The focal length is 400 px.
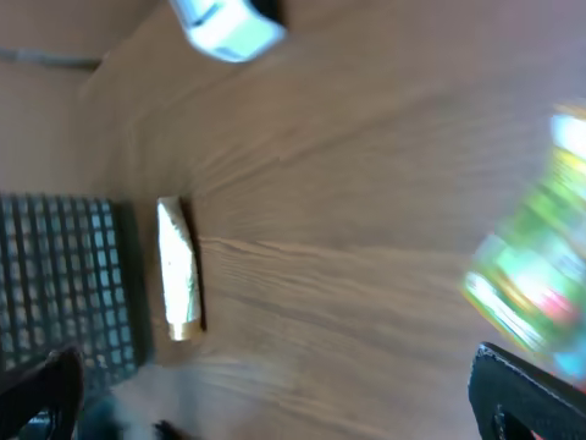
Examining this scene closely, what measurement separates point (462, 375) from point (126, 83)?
2.446 feet

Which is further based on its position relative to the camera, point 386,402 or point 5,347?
point 5,347

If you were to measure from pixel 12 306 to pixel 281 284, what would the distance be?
0.468 meters

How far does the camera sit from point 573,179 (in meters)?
0.193

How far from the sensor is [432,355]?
1.023 feet

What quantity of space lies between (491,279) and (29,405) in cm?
22.7

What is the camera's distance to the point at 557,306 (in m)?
0.201

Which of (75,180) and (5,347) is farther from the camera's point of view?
(75,180)

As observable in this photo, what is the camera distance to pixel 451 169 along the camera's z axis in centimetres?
29.1

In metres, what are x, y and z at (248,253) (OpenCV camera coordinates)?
(-0.055, 0.041, 0.488)

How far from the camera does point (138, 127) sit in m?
0.722

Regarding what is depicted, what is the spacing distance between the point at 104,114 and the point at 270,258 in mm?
635

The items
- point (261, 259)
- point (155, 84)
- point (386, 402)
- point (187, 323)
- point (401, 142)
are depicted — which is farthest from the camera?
point (155, 84)

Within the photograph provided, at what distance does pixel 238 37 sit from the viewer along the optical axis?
41.2 cm

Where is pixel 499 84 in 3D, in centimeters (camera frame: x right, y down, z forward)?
(13.4, -8.8, 26.2)

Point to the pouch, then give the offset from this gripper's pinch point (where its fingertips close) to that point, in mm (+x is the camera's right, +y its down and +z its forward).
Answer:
[554, 263], offset (133, -13, 105)

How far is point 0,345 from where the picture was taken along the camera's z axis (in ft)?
1.921

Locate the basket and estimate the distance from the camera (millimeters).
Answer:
(54, 281), 653 millimeters

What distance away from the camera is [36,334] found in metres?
0.629
